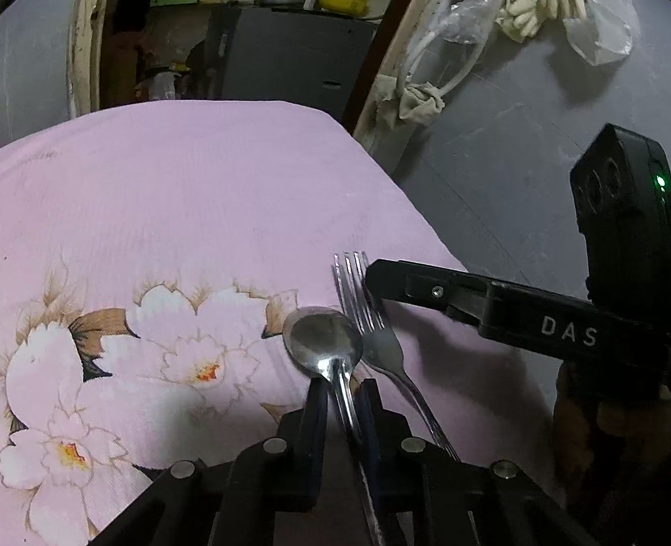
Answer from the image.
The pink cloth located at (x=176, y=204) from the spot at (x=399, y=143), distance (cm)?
~77.0 centimetres
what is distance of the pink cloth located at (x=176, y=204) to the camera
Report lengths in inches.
The depth is 6.4 inches.
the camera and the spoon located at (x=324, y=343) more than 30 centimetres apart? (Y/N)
N
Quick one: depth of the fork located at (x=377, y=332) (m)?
The camera is 0.148 metres from the fork located at (x=377, y=332).
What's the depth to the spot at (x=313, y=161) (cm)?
It's about 24.5 centimetres away.
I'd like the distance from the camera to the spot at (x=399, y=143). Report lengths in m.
The spot at (x=399, y=143) sits about 0.800 metres away.
